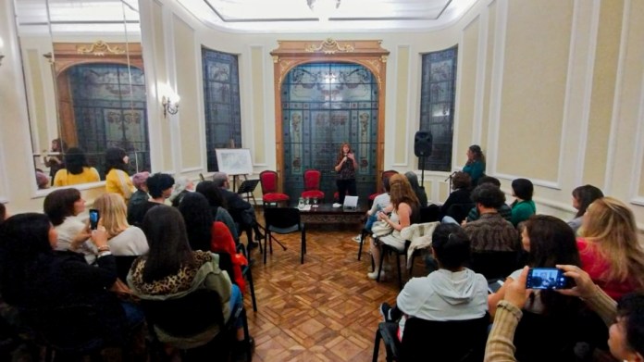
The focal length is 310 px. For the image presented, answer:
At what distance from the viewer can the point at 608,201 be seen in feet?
5.33

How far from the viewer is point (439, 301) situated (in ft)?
4.52

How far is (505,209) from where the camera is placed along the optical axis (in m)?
2.69

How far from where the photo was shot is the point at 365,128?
6.78 meters

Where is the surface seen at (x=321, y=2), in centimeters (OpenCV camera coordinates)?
(-1, -317, 552)

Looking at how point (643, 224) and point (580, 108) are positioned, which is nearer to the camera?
point (643, 224)

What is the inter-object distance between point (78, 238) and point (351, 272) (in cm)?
255

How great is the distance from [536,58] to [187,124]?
512 centimetres

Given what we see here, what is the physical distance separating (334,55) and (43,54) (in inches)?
187

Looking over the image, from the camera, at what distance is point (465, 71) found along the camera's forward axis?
5.48 meters

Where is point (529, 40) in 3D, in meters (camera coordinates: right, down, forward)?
(2.44, -1.65, 3.65)

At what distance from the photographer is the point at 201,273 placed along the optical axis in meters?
1.58

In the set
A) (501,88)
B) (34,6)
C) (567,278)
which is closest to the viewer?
(567,278)

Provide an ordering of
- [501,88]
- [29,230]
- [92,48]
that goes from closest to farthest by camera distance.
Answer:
[29,230]
[92,48]
[501,88]

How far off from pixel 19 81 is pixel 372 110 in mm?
5522

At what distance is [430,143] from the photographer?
224 inches

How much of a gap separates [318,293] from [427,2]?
5.33 metres

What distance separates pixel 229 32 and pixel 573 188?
242 inches

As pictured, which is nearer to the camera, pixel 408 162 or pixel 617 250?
pixel 617 250

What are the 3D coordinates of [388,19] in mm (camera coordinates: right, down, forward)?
(1278, -3110, 6004)

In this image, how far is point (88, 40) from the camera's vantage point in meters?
3.29

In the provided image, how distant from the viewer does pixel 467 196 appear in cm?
346
